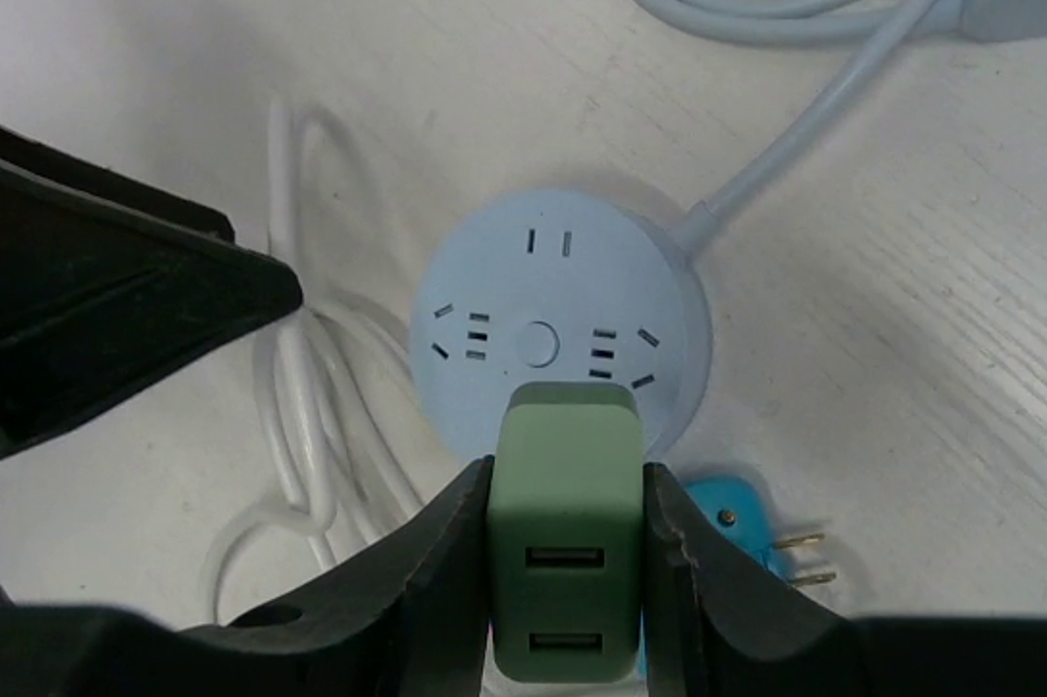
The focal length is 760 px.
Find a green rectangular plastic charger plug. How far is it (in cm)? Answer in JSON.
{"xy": [566, 515], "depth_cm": 12.1}
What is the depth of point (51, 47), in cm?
36.2
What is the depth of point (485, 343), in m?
0.25
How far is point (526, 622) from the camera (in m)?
0.13
